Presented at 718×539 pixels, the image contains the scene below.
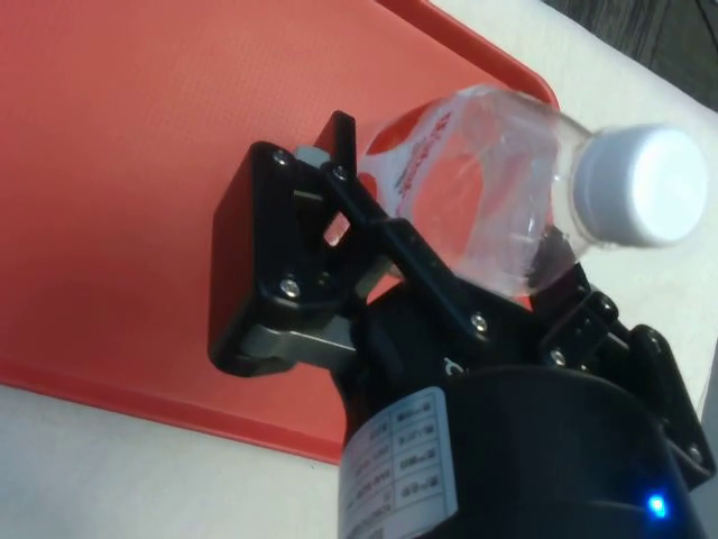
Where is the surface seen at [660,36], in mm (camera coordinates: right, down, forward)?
(674, -552, 1552)

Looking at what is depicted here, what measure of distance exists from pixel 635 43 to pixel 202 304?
1454mm

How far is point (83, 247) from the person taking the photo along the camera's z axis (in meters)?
0.324

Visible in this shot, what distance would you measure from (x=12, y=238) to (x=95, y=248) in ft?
0.115

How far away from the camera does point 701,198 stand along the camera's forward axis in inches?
7.09

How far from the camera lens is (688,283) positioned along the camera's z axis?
1.722 feet

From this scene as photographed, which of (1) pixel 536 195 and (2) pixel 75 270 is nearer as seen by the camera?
(1) pixel 536 195

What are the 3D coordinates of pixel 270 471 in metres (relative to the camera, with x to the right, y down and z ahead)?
(-0.050, 0.105, 0.378)

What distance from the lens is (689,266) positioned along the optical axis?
0.523 m

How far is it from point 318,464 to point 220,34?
23.8 cm

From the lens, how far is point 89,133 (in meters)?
0.321

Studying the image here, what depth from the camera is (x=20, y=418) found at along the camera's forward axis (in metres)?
0.318

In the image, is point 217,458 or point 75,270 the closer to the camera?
point 75,270

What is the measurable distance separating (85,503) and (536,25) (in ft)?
1.248

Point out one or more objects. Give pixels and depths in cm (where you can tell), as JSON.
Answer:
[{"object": "tray", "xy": [134, 170], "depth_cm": 33.1}, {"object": "bottle", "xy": [494, 170]}]

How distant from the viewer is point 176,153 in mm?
340

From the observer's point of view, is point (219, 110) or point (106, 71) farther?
point (219, 110)

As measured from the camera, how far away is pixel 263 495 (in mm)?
377
